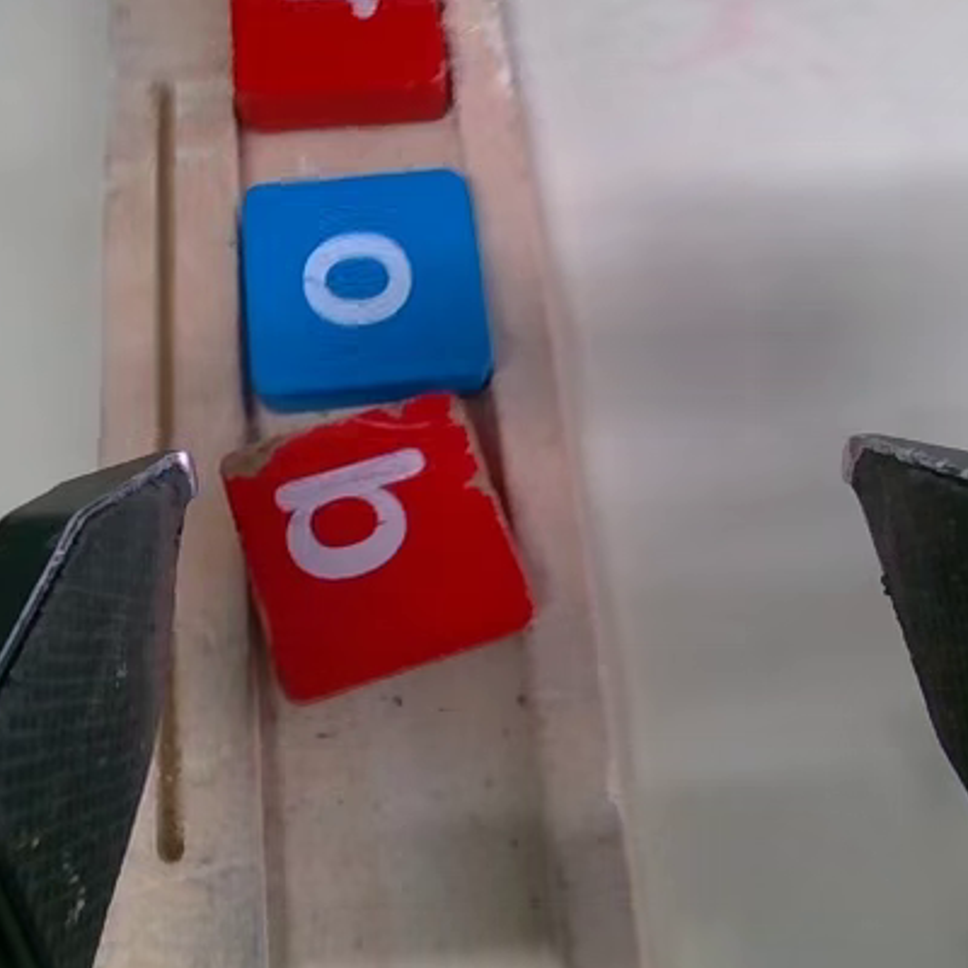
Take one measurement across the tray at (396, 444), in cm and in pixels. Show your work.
Real size ≈ 6.4 cm
Opposite edges: (102, 444), (572, 444)
Size in the image = 572 - 102 = 470 px
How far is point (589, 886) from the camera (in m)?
0.11
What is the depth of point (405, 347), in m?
0.13
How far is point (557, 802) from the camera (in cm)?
11.5
